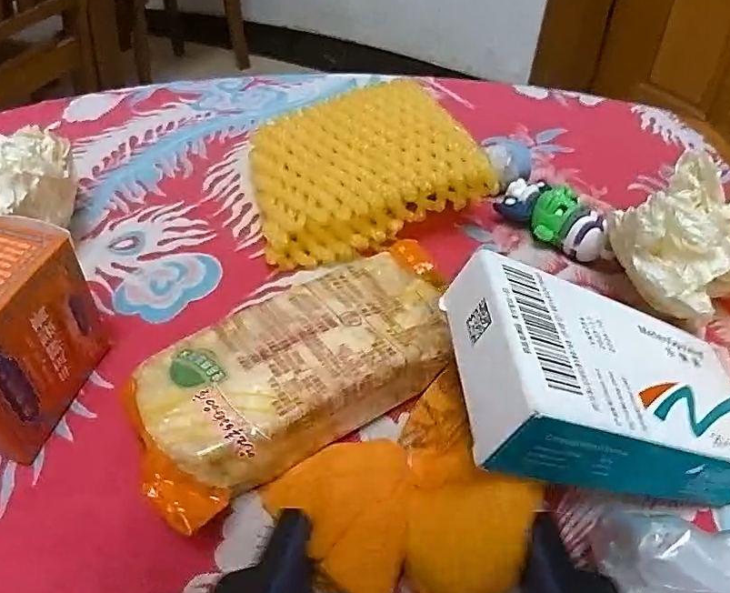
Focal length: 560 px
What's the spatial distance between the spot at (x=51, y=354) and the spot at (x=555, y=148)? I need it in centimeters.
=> 24.3cm.
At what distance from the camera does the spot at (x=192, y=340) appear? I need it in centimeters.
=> 13.9cm.
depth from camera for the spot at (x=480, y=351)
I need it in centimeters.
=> 11.1cm.
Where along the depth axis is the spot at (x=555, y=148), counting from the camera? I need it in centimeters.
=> 27.0cm.
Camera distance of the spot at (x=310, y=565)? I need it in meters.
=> 0.112m.
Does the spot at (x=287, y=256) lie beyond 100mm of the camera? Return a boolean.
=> True
